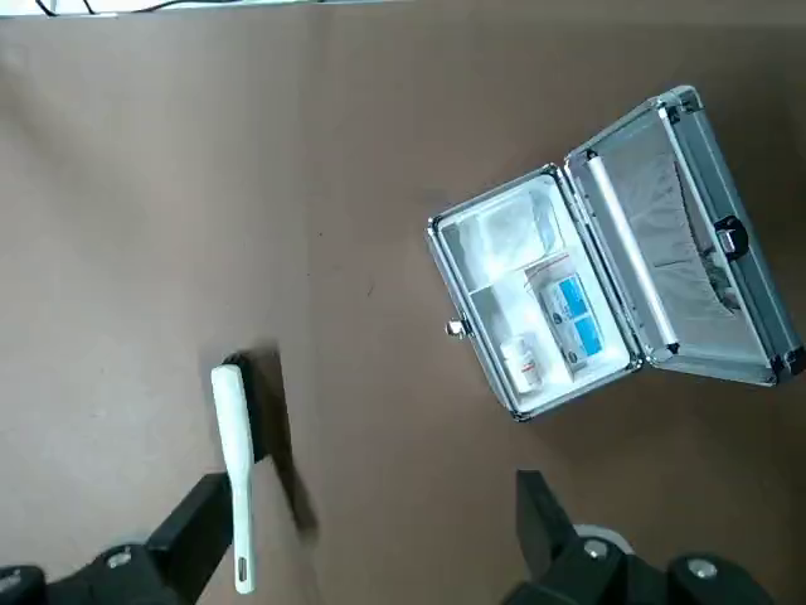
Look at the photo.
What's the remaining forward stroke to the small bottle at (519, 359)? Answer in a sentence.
Ignoring sideways offset, the small bottle at (519, 359) is ahead of the fingertips along the approach axis by 0.394 m.
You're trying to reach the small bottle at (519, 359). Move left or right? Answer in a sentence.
For alignment with the small bottle at (519, 359), the direction of travel is right.
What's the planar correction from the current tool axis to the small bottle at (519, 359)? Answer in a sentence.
The sideways and vertical offset from the gripper's axis to the small bottle at (519, 359) is 0.137 m to the right and 0.054 m down.
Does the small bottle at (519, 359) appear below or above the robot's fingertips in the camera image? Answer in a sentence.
The small bottle at (519, 359) appears above the robot's fingertips in the camera image.
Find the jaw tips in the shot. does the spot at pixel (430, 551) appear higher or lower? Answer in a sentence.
The spot at pixel (430, 551) is lower in the shot.
